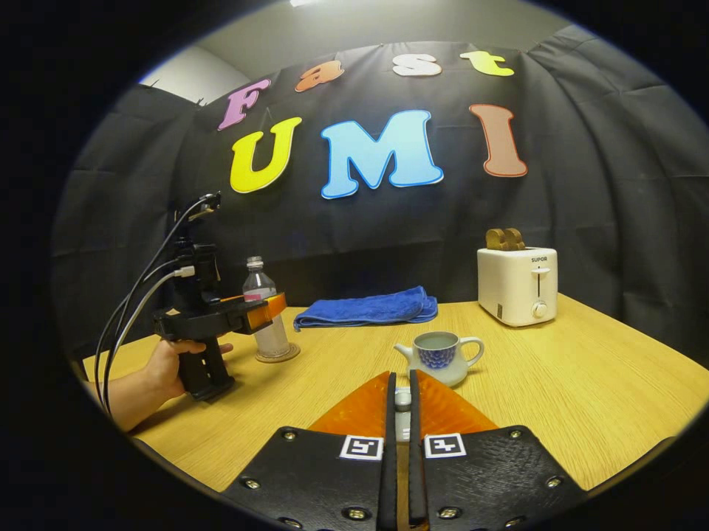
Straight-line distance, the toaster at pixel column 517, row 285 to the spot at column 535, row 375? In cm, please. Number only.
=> 20.5
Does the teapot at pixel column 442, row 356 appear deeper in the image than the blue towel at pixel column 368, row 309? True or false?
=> False
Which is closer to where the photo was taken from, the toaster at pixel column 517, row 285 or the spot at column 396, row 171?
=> toaster at pixel column 517, row 285
